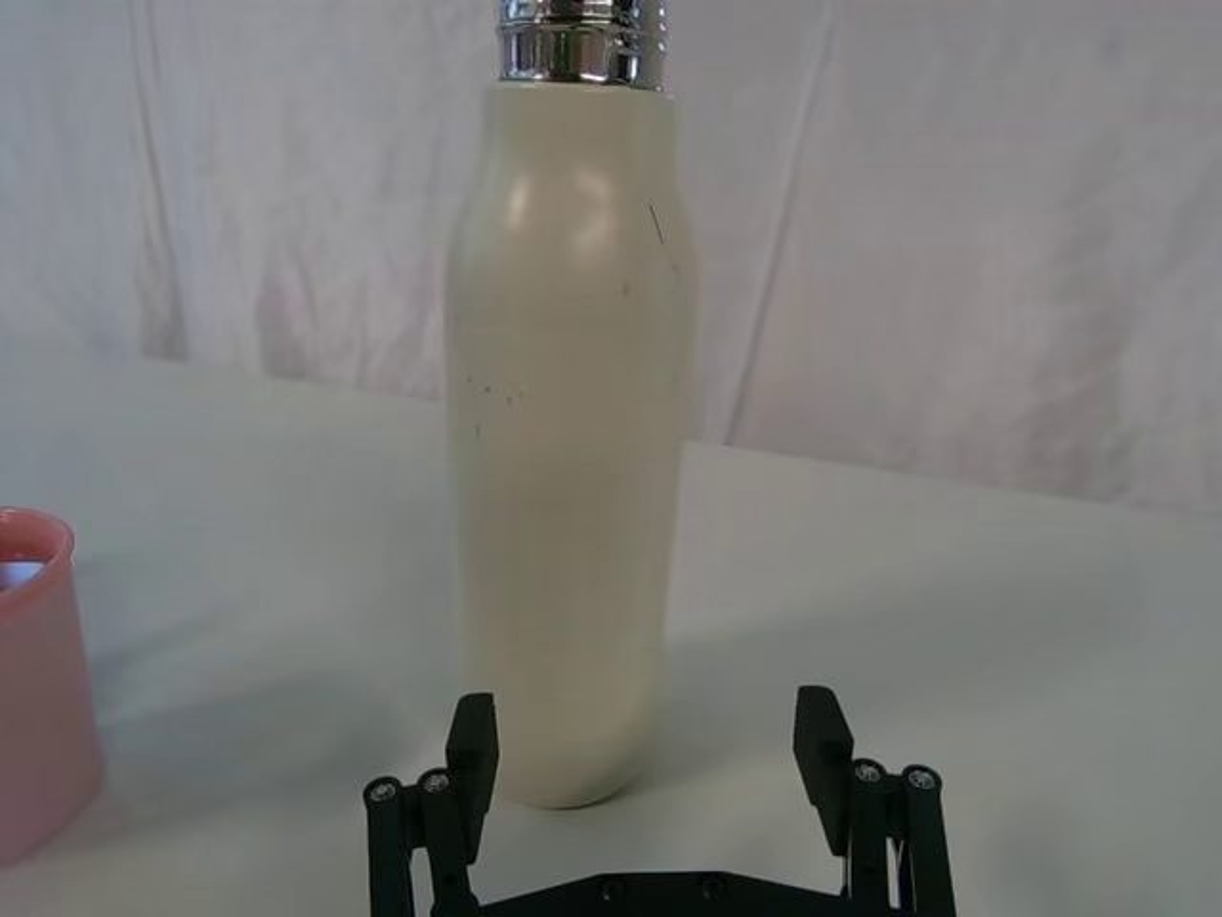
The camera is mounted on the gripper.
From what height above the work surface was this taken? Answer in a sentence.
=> The camera is 7.5 inches above the work surface.
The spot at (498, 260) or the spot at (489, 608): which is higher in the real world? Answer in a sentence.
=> Of the spot at (498, 260) and the spot at (489, 608), the spot at (498, 260) is higher.
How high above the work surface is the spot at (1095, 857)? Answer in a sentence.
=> The spot at (1095, 857) is 0.0 inches above the work surface.
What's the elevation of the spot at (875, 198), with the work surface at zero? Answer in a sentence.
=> Relative to the work surface, the height of the spot at (875, 198) is 6.6 inches.
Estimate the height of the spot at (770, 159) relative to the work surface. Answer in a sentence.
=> Measured up from the work surface, the spot at (770, 159) is at 7.4 inches.
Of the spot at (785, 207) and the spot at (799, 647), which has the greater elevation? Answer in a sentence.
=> Of the spot at (785, 207) and the spot at (799, 647), the spot at (785, 207) is higher.
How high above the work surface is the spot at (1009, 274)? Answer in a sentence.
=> Relative to the work surface, the height of the spot at (1009, 274) is 5.0 inches.
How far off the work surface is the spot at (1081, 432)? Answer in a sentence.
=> Relative to the work surface, the height of the spot at (1081, 432) is 1.1 inches.
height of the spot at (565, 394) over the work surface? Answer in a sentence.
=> Measured up from the work surface, the spot at (565, 394) is at 5.5 inches.
